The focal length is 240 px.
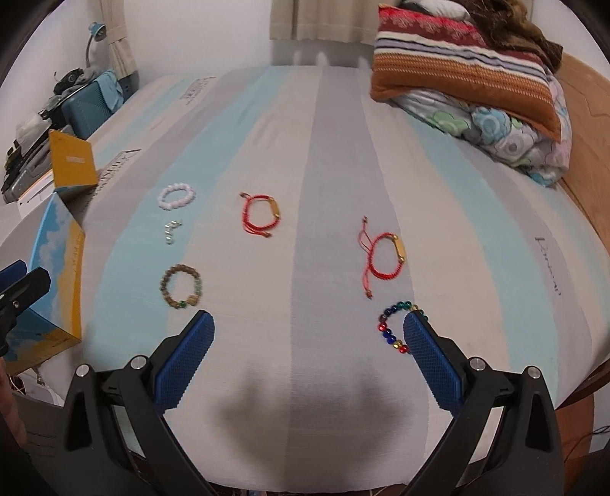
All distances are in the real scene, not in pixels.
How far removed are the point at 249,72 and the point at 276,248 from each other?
0.972 meters

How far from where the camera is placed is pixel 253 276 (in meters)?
0.276

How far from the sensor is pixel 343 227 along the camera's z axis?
0.328 meters

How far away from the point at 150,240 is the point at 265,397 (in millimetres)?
277

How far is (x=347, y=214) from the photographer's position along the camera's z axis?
1.128 feet

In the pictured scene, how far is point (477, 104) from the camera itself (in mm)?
484

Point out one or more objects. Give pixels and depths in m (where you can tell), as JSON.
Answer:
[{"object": "bed", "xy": [336, 126], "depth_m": 0.545}, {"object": "multicoloured bead bracelet", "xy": [393, 328]}]

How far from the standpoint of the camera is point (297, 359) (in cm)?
22.5

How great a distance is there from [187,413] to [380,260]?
0.980ft

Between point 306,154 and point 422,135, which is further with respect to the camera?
point 422,135

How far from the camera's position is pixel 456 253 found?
310 millimetres

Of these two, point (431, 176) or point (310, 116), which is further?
point (310, 116)

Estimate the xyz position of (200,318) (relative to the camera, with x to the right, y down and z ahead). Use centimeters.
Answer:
(-5.1, 3.2, 9.7)

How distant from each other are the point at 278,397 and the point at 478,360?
0.198 m

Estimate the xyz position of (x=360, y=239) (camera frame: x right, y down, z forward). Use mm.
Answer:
(67, -12, 317)

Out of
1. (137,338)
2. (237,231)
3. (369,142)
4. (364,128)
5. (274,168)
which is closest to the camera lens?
(137,338)

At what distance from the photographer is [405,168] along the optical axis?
1.447ft

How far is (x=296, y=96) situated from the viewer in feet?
2.178
